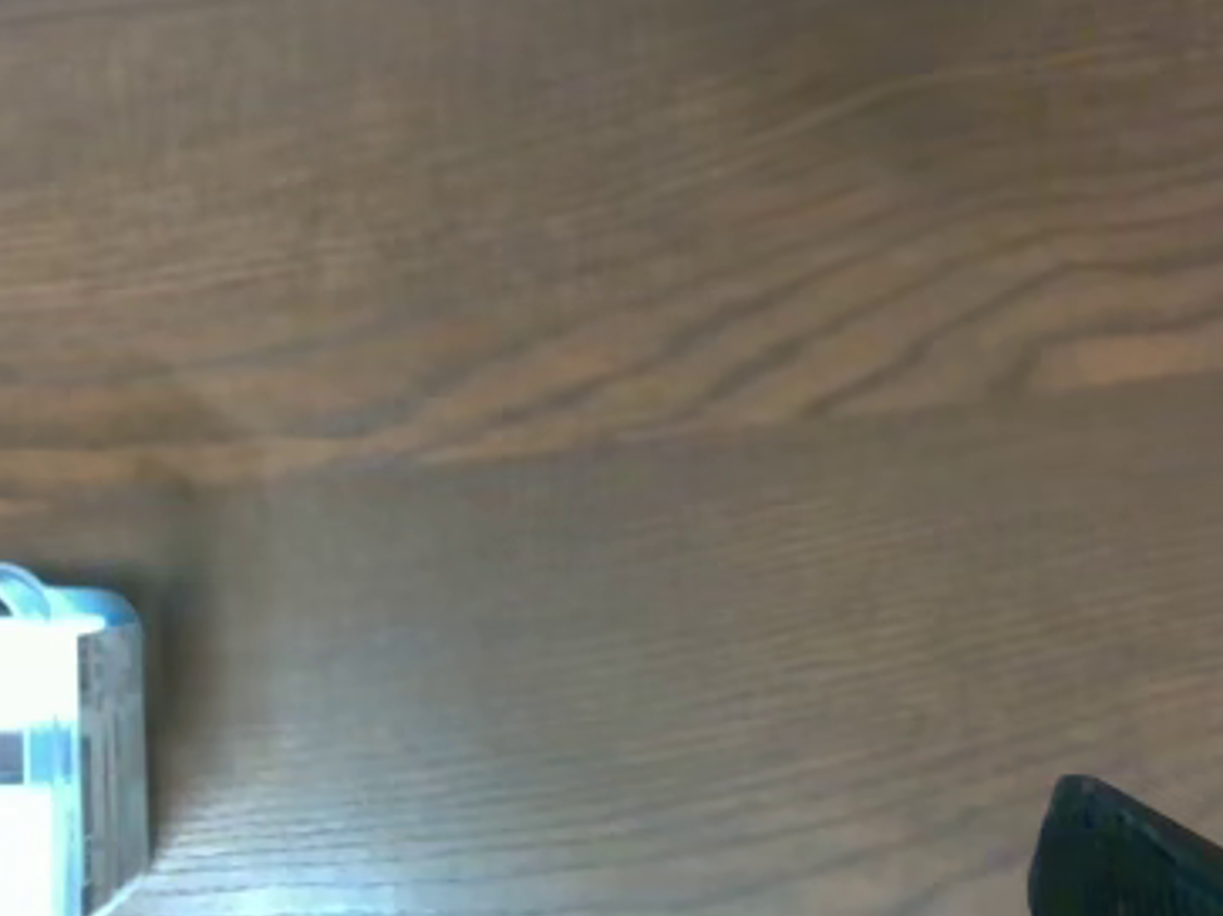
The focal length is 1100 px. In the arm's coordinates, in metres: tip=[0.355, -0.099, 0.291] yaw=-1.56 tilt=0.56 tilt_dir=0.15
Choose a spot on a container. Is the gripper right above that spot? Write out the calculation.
Container: at (72, 816)
Going straight down, the gripper lands at: (571, 665)
Error right in the image ≈ -0.147 m
Error up in the image ≈ -0.043 m
Image right, in the arm's axes = (cos(yaw), sin(yaw)) = (cos(-1.56), sin(-1.56)) = (0.011, -1.000)
Image up, in the arm's axes = (-sin(yaw), cos(yaw)) = (1.000, 0.011)
Move = error right * image right + error up * image up = -0.147 * (0.011, -1.000) + (-0.043) * (1.000, 0.011) = (-0.045, 0.147) m
Target = tip + move = (0.355, -0.099) + (-0.045, 0.147) = (0.310, 0.048) m
Distance to move = sqrt((-0.045)^2 + 0.147^2) = 0.154 m
Lined up (within 0.02 m)? 0.154 >= 0.02, so no
